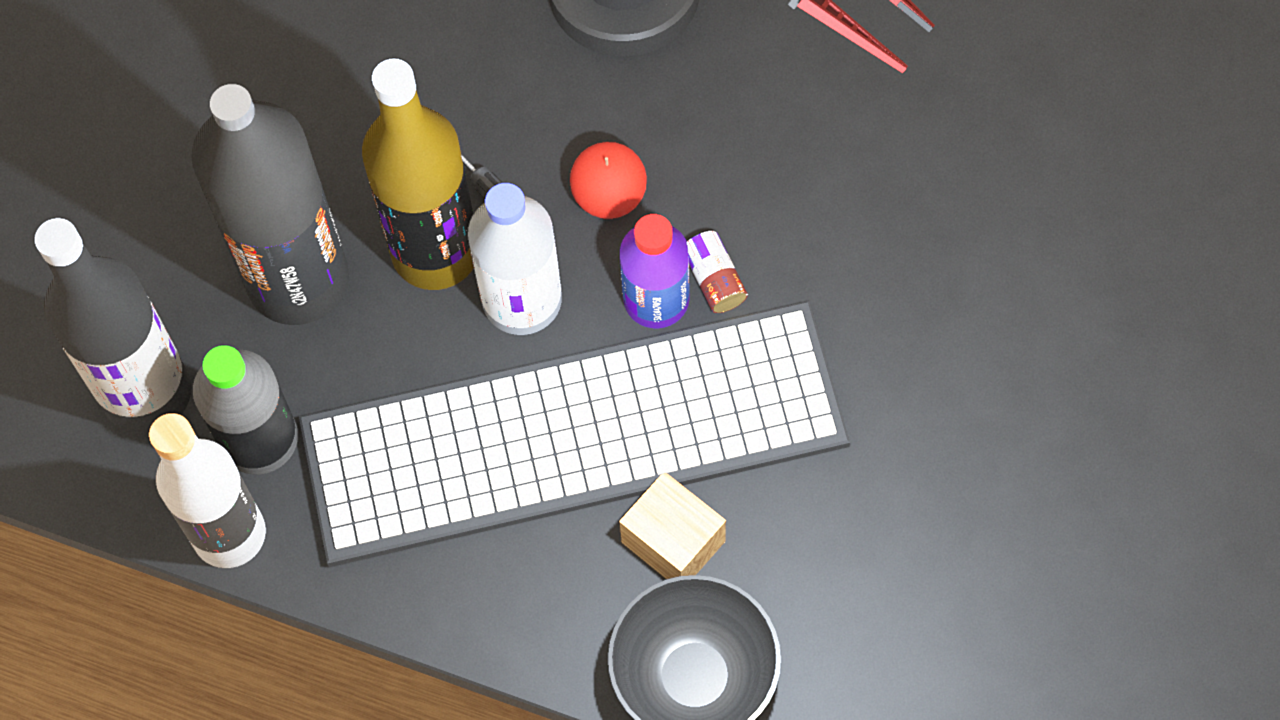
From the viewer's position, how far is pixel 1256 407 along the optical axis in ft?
6.479

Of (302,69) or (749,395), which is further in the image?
(302,69)

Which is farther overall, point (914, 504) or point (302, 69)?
point (302, 69)

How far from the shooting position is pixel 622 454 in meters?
1.955

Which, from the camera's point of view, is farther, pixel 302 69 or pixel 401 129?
pixel 302 69

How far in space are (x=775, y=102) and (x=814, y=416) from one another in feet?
0.982

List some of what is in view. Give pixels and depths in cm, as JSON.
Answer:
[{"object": "bottle", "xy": [418, 183], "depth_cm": 185.6}]

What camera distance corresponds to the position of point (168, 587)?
8.487ft

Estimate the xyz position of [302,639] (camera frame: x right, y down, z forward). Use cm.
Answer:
(-35.9, 29.8, 256.1)

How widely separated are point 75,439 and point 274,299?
203mm

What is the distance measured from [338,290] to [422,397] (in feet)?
0.395

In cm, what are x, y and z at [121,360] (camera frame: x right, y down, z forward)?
(-39.9, 0.0, 185.2)

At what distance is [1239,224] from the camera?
2038 mm

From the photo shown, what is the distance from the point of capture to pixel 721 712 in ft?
6.173

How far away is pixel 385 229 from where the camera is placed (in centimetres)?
195.8

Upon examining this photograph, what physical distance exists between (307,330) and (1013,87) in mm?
645

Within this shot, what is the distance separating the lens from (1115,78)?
209.4 cm

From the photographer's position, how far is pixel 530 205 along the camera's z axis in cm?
189.2
